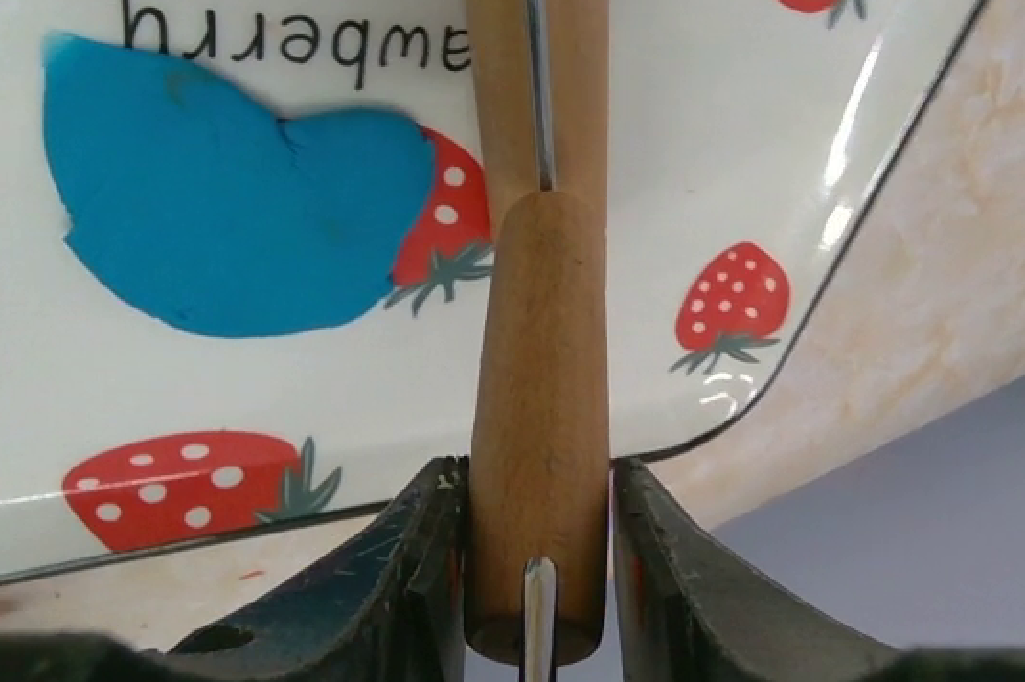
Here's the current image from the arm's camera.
To grasp the blue dough, what opening width is needed?
a. 18.3cm
b. 8.5cm
Answer: b. 8.5cm
Between the wooden rolling pin located at <541, 464> and the blue dough, which is further from where the shot was taken?
a. the blue dough
b. the wooden rolling pin
Answer: a. the blue dough
